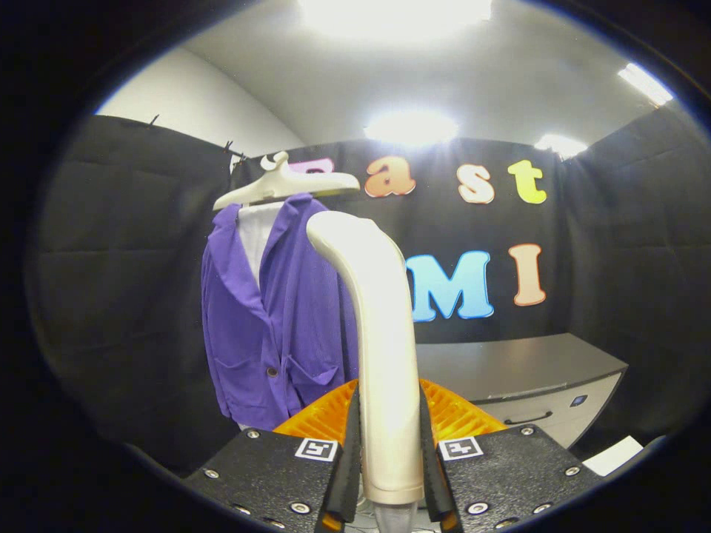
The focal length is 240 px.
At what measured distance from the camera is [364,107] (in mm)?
2341

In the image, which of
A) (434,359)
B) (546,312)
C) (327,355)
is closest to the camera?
(327,355)

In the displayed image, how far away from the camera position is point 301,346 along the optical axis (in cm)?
43.5

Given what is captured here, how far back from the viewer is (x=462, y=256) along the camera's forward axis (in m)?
0.934

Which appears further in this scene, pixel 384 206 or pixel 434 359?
pixel 384 206

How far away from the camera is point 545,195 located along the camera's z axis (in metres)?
0.862

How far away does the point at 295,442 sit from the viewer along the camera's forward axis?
0.063 metres

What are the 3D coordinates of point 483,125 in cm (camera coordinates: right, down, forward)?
(153.4, -210.9, 226.4)

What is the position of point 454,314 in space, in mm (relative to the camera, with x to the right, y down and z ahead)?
(397, 222, 908)

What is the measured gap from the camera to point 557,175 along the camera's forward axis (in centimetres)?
84.4

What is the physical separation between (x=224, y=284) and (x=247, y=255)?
9.3cm

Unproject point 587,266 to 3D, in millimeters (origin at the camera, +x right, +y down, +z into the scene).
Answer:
(1031, -14, 717)

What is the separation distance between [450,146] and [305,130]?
8.683ft

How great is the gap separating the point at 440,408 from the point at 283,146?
3232 millimetres

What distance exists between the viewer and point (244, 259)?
48.9cm

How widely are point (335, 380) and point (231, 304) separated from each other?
27.9 centimetres

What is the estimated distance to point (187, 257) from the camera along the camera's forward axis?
3.004 feet

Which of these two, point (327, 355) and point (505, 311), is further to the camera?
point (505, 311)

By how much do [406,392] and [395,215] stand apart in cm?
98.1

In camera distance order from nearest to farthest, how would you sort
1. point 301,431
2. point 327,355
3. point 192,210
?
point 301,431, point 327,355, point 192,210

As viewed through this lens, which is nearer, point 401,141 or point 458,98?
point 401,141

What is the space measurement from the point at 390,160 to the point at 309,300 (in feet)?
3.005

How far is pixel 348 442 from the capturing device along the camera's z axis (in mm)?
70
